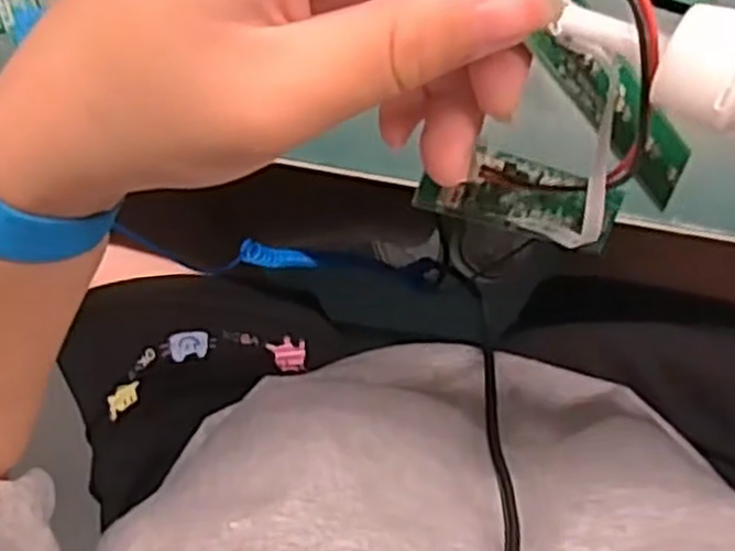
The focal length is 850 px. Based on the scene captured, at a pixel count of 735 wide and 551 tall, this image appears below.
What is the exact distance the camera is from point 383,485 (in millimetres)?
310

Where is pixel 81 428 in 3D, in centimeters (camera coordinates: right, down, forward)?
(-20.2, 10.7, 57.3)

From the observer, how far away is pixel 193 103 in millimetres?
157

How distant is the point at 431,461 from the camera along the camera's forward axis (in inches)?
13.87

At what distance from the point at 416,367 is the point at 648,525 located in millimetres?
170

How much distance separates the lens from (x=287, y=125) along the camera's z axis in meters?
0.162

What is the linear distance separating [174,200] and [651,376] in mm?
337

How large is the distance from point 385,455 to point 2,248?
187mm

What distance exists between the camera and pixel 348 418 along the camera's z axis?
1.176 feet

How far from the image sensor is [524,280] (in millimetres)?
606

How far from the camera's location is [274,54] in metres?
0.155

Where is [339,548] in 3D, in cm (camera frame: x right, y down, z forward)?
(-1.0, 8.4, 26.0)

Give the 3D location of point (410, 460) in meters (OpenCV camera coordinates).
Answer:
(0.016, 0.075, 0.345)

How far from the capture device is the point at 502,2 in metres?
0.160

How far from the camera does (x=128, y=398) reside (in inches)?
21.29
